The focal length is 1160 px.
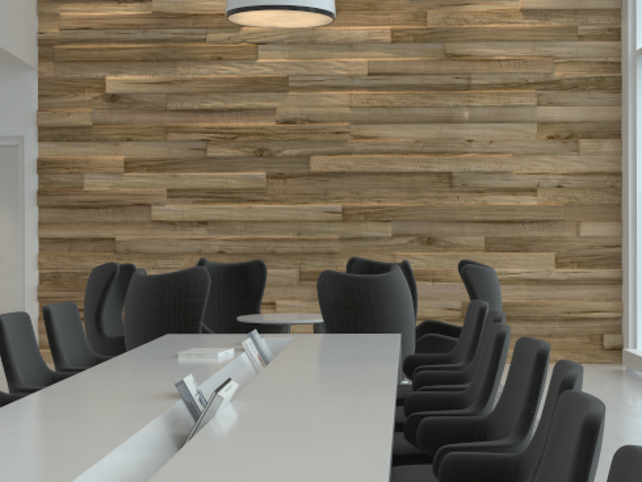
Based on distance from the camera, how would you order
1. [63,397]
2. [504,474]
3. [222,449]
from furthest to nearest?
[63,397] → [504,474] → [222,449]

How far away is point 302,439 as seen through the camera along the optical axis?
3.77 metres

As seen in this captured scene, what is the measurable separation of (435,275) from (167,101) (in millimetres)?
3356

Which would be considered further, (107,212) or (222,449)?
(107,212)

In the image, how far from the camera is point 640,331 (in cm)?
1156

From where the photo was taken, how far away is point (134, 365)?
19.2 feet

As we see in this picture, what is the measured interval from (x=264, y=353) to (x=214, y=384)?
57.2 inches

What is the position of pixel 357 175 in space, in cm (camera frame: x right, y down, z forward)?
(39, -69, 1219)

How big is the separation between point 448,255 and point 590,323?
1.63 m

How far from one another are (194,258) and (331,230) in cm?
147

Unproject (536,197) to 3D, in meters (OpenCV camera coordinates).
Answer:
(2.24, -0.45, 11.96)

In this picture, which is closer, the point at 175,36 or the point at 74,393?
the point at 74,393

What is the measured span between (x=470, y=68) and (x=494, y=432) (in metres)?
7.75

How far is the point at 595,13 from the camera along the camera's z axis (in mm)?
11878

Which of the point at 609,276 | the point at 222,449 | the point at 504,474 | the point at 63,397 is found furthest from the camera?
the point at 609,276

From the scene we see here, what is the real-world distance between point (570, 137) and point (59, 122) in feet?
17.6

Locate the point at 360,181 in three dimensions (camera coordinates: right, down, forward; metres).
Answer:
(0.42, -0.62, 12.19)

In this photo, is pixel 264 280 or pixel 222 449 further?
pixel 264 280

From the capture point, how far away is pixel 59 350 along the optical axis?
6871mm

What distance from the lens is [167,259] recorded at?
12403 mm

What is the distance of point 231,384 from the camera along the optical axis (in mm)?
4544

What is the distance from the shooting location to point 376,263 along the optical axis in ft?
35.0

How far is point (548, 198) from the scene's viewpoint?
11957 mm
